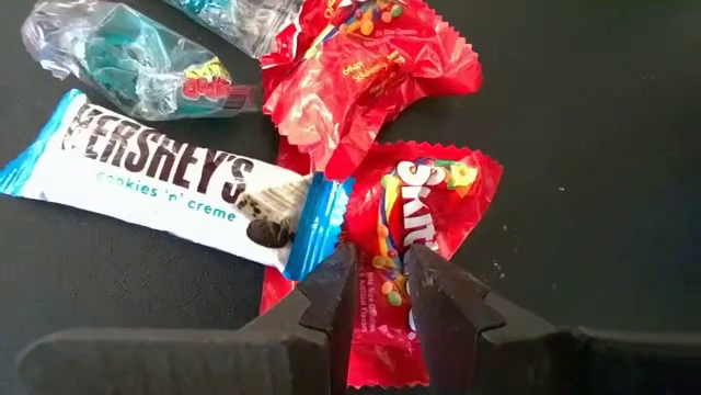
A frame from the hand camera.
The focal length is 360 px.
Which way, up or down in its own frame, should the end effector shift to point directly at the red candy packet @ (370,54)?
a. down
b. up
b

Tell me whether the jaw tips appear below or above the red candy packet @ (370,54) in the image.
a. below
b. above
a

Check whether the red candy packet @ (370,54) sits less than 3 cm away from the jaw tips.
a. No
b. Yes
a

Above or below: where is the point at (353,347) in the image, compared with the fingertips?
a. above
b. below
b

